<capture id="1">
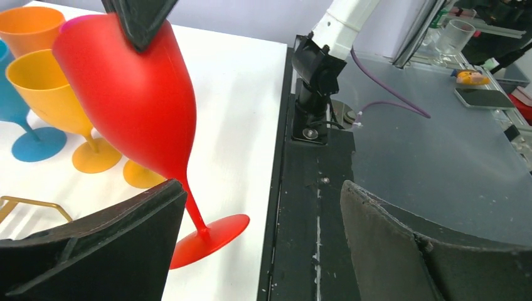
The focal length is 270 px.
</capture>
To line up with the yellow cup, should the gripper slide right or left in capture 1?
left
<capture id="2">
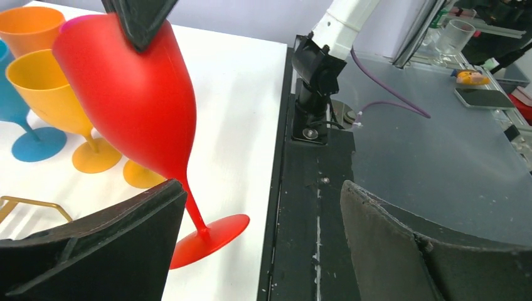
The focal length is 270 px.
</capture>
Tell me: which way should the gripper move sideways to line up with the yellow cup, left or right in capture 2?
left
